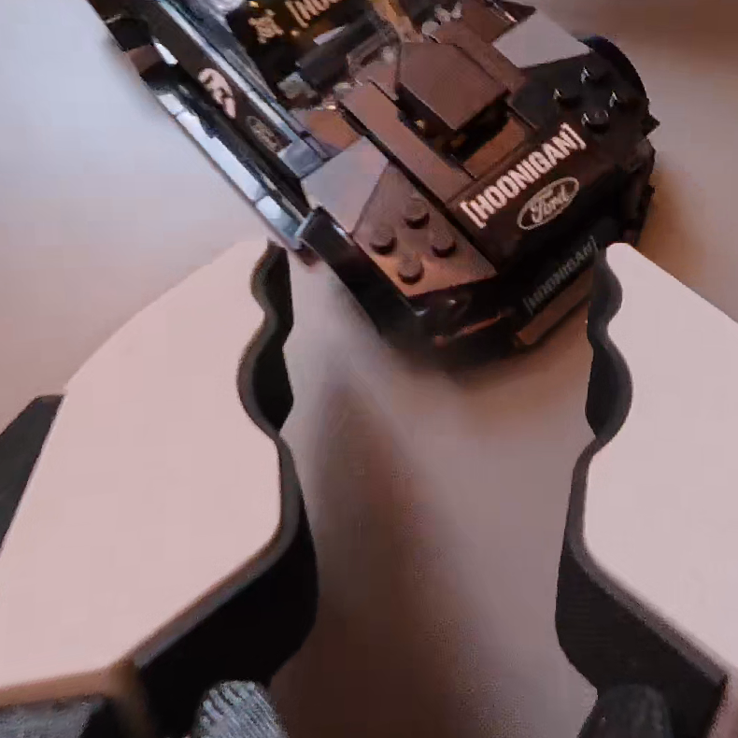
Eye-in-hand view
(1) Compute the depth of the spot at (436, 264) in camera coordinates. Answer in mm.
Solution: 137mm
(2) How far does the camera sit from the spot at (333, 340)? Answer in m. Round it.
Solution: 0.16m
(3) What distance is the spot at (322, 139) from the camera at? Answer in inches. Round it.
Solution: 6in
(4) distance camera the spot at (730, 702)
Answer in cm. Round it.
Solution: 6cm
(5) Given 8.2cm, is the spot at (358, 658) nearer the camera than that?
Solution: no
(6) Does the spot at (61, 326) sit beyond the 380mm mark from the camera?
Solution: no
